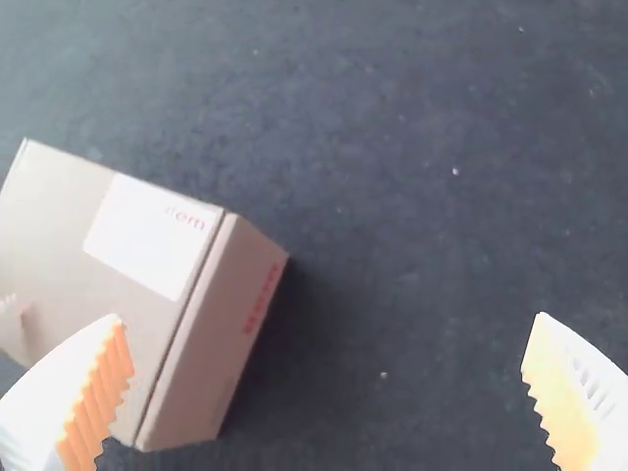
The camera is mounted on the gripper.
viewer distance to the box @ <137, 294> (metres) ... 0.246
the spot at <167, 204> camera distance (metres) ... 0.254
camera depth of the spot at <378, 320> (metres) ... 0.311
sensor-to-spot at <352, 84> distance (metres) ... 0.354
which nearer the spot at <85, 63> or the spot at <354, 67> ... spot at <354, 67>
depth of the spot at <325, 182> (metres) ... 0.341
